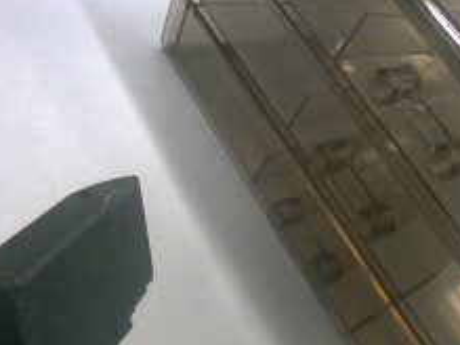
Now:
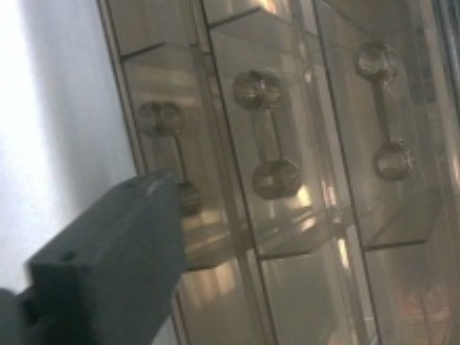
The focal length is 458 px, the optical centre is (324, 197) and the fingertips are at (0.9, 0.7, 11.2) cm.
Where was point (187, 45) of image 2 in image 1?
[284, 148]
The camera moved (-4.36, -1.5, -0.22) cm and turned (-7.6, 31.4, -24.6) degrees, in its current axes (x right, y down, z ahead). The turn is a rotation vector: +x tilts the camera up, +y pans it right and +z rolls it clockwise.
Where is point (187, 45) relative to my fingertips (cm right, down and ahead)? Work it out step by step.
Same point in image 1: (284, 148)
Lens distortion: small
Corrected for the turn = (284, 148) rotated by (7.6, -31.4, 24.6) degrees = (39, -11)
Disparity in x = 39 − 187 = -148 px
Pixels from centre = 39 − 324 = -285 px
Depth = (focal length × move right − pixels from centre × move ahead) / disparity = (458 × (-4.36) − (-285) × (-0.22)) / (-148) = (-1996.88 − 62.7) / (-148) = -2059.58 / (-148) = 13.9 cm
Right of the camera = (x − centre x) × depth / focal length = (187 − 324) × 13.9 / 458 = -4.2 cm
Down from the camera = (y − centre y) × depth / focal length = (45 − 197) × 13.9 / 458 = -4.6 cm
Offset = (right, down, depth) − fingertips = (-4.2, -4.6, 13.9) − (0.9, 0.7, 11.2) = (-5.1, -5.3, 2.7) cm
Would closing now pinch that exact spot? no
